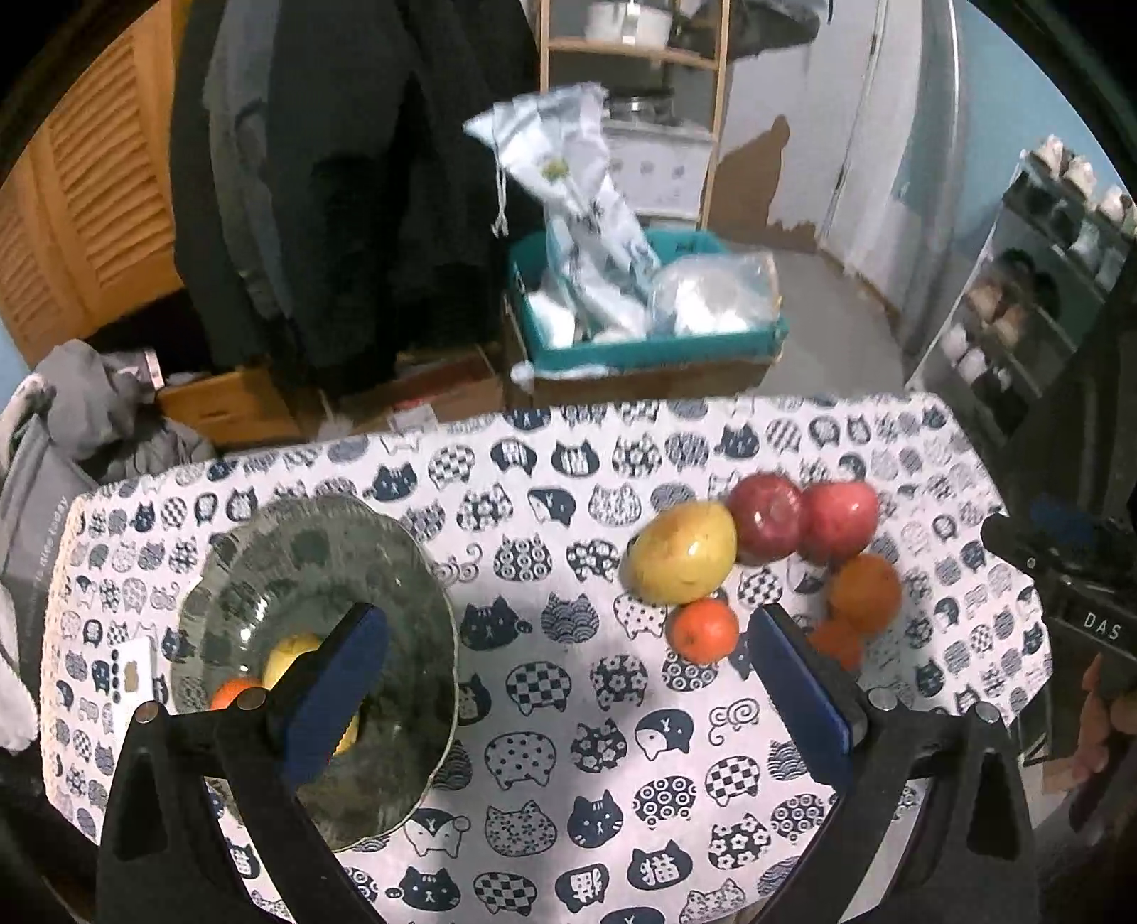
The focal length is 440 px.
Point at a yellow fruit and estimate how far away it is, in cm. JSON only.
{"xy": [681, 559], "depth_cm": 25.4}
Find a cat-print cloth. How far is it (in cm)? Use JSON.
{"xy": [617, 781], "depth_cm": 22.1}
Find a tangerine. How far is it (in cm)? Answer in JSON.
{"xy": [704, 630], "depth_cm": 25.4}
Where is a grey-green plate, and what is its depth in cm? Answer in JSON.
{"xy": [290, 569], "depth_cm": 30.2}
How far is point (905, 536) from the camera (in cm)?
33.8
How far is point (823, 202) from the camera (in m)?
1.318
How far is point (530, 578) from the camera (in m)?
0.283
